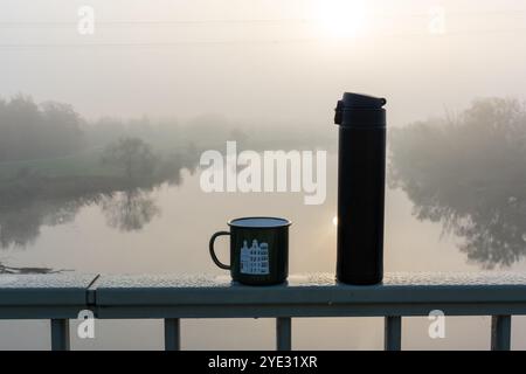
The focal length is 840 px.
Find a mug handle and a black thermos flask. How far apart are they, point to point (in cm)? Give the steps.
Mug handle: pixel (213, 250), depth ≈ 108.9 cm
Black thermos flask: pixel (360, 187), depth ≈ 105.0 cm
Gap in the image plane ≈ 20.4 cm
Depth gap = 108.9 - 105.0 = 3.9 cm
Total distance = √(gap in the image plane² + depth gap²) = √(20.4² + 3.9²) = 20.8 cm
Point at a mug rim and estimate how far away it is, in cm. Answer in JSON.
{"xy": [260, 217], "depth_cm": 110.2}
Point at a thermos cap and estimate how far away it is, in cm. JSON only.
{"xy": [360, 111], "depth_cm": 104.3}
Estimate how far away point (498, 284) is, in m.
1.028
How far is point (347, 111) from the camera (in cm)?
105.4
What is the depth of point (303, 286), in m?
1.024
